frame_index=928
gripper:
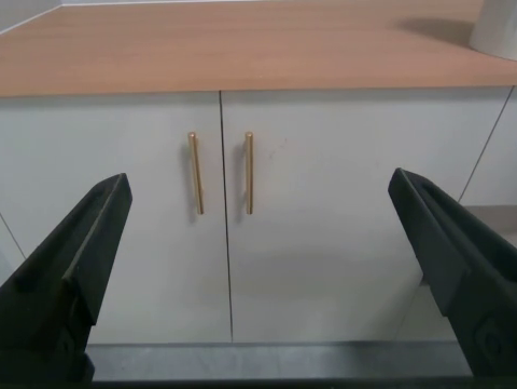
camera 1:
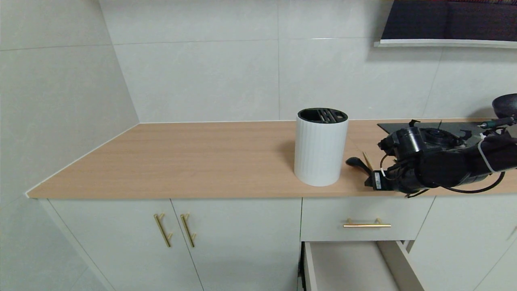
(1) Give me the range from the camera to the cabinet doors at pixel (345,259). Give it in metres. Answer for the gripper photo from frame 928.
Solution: 0.666
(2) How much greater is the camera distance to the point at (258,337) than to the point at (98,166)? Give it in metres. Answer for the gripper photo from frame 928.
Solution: 0.325
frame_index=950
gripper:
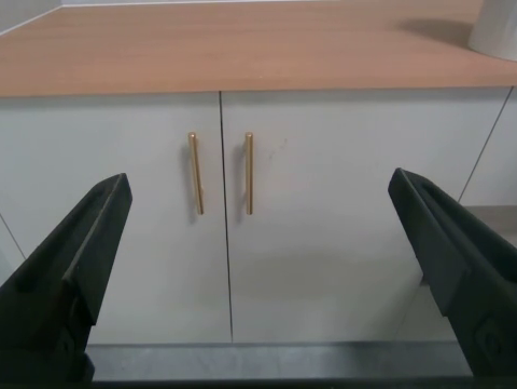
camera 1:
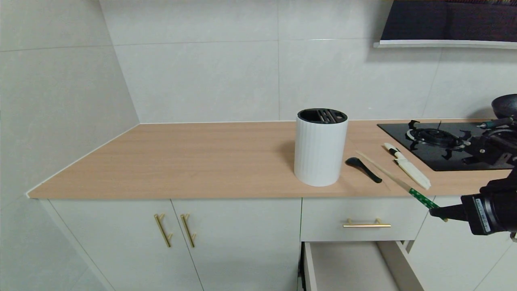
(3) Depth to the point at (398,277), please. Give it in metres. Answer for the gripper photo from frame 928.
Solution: 0.709
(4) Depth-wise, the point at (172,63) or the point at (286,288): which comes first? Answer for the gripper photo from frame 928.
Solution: point at (172,63)
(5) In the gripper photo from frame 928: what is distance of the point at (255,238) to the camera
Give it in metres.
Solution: 0.617
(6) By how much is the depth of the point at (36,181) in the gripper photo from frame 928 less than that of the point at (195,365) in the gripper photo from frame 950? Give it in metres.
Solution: 0.368
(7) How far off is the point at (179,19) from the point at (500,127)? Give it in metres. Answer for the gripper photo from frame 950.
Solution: 0.613
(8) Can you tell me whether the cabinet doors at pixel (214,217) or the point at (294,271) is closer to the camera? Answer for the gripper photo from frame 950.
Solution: cabinet doors at pixel (214,217)
